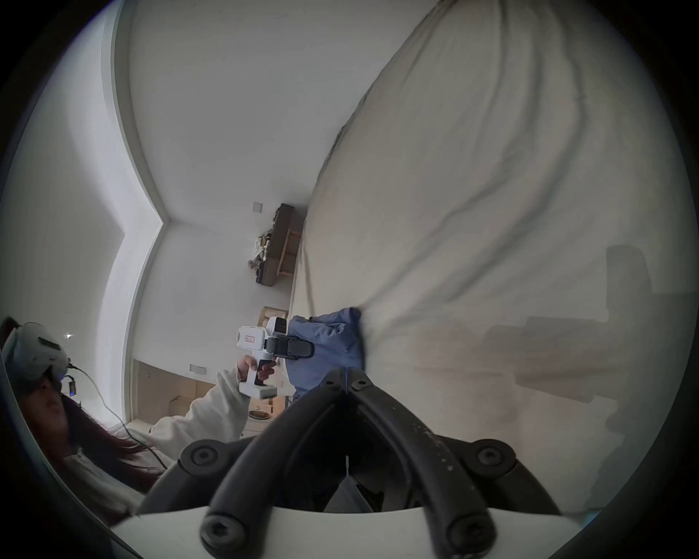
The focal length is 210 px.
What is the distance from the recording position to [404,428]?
0.057 meters

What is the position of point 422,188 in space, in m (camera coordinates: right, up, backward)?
(0.117, 0.147, -0.299)

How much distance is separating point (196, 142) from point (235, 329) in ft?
6.753

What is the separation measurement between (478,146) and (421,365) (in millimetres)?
286

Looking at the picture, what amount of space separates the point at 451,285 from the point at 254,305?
2.592m

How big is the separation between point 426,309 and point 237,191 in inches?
84.68

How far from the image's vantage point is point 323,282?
0.706 m

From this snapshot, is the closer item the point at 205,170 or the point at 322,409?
the point at 322,409

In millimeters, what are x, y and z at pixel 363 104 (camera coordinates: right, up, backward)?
(75, 958, -863)

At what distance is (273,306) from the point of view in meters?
2.527

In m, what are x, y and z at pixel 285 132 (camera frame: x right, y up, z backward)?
(-0.457, 1.046, -1.177)

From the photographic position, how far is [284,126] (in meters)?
1.131

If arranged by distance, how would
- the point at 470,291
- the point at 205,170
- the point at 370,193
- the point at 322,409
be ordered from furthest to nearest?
1. the point at 205,170
2. the point at 370,193
3. the point at 470,291
4. the point at 322,409

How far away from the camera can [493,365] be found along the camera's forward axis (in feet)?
0.471

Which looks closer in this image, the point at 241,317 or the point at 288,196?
the point at 288,196

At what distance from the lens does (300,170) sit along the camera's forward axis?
152.5 centimetres

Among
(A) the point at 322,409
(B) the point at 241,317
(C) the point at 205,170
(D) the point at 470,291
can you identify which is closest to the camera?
(A) the point at 322,409

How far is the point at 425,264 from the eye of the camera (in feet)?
0.858

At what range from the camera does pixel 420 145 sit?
321 millimetres

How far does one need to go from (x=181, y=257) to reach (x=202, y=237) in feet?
1.383

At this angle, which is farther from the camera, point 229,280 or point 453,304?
point 229,280

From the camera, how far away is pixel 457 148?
0.231 m

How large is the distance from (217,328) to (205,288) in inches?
20.95
